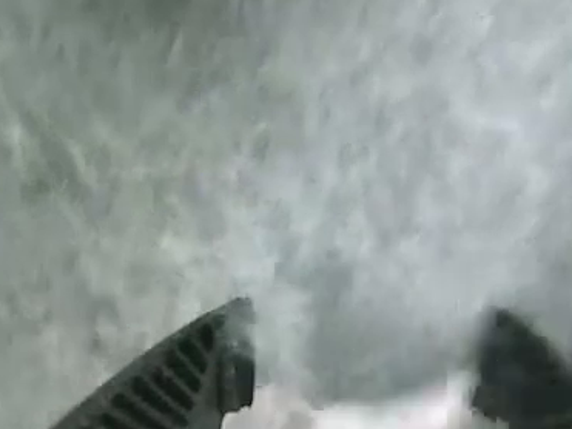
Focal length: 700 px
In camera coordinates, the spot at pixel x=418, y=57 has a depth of 0.147 m.
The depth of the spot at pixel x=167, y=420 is 0.101 m.
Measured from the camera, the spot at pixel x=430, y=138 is 0.148 m away.
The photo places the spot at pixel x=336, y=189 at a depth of 0.147 m.
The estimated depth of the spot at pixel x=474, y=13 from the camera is 0.147 m.
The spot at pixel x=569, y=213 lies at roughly 0.152 m from the camera.
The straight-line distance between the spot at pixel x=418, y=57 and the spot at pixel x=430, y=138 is 0.017 m.
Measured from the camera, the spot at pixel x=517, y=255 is 0.151 m away.
